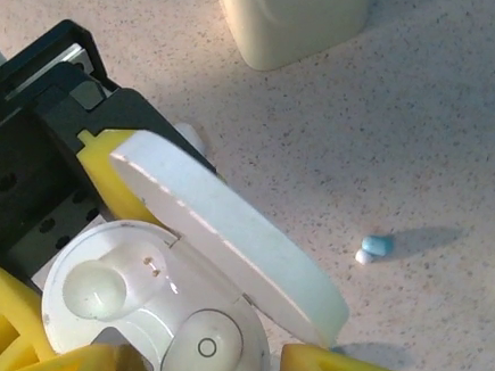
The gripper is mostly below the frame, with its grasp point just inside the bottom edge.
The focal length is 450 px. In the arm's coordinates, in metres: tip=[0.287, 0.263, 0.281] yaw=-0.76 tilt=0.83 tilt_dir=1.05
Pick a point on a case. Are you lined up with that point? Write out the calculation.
Case: at (149, 315)
Spot straight below the gripper: (201, 366)
Offset right in the image: about -0.012 m
Offset up in the image: about 0.011 m
Image right, in the arm's axes = (cos(yaw), sin(yaw)) = (cos(-0.76), sin(-0.76)) = (0.725, -0.689)
Image up, in the arm's axes = (-sin(yaw), cos(yaw)) = (0.689, 0.725)
Move = offset right * image right + offset up * image up = -0.012 * (0.725, -0.689) + 0.011 * (0.689, 0.725) = (-0.001, 0.016) m
Goal = tip + move = (0.287, 0.263) + (-0.001, 0.016) = (0.286, 0.279) m
Length of the move = sqrt((-0.001)^2 + 0.016^2) = 0.016 m
Lined up (within 0.02 m)? 0.016 < 0.02, so yes
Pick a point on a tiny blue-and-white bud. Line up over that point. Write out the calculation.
Tiny blue-and-white bud: at (376, 248)
Spot straight below the gripper: (201, 366)
Offset right in the image: about 0.073 m
Offset up in the image: about 0.079 m
Image right, in the arm's axes = (cos(yaw), sin(yaw)) = (cos(-0.76), sin(-0.76)) = (0.725, -0.689)
Image up, in the arm's axes = (-sin(yaw), cos(yaw)) = (0.689, 0.725)
Move = offset right * image right + offset up * image up = 0.073 * (0.725, -0.689) + 0.079 * (0.689, 0.725) = (0.107, 0.007) m
Goal = tip + move = (0.287, 0.263) + (0.107, 0.007) = (0.394, 0.270) m
Length of the move = sqrt(0.107^2 + 0.007^2) = 0.107 m
Lined up to begin with (within 0.02 m)? 0.107 >= 0.02, so no
